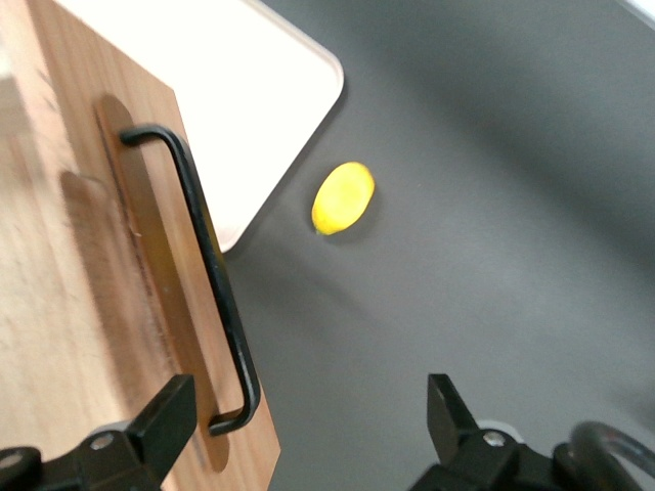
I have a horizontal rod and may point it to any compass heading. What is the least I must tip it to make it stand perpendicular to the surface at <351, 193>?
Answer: 84 deg
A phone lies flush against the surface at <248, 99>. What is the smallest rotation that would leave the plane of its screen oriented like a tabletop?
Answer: 1 deg
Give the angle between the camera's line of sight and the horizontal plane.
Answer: 82 deg
